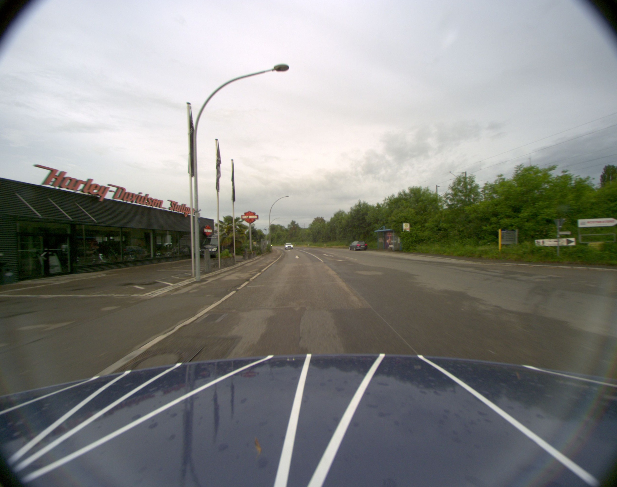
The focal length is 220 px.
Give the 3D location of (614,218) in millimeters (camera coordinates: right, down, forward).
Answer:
(20938, -1860, 14895)

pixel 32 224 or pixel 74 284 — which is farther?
pixel 32 224

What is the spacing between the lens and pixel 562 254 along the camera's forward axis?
1302 centimetres

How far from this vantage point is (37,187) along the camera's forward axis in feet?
32.4

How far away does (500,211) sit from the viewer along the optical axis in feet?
52.4

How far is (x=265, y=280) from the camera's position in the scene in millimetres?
9873

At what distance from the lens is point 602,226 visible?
15.1 metres

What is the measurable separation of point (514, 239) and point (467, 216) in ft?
19.0

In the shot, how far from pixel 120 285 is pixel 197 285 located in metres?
3.13

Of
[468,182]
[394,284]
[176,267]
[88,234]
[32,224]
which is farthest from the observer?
[468,182]

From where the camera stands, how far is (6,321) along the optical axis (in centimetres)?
490

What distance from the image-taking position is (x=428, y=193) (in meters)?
26.8

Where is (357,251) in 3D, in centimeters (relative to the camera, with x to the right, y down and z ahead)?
(649, 71, 2914)

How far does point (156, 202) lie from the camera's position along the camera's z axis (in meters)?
16.7

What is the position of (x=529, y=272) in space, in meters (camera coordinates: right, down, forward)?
(9.86, 1.20, 9.70)

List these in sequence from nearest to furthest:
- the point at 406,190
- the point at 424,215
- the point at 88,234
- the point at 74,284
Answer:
the point at 74,284, the point at 88,234, the point at 424,215, the point at 406,190

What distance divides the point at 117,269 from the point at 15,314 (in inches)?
379

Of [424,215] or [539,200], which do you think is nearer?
[539,200]

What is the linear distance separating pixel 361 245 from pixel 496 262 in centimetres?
1876

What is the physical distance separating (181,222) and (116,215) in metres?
6.37

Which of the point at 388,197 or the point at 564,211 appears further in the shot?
the point at 388,197

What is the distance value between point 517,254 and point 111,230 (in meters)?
28.7

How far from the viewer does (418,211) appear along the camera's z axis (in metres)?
26.8
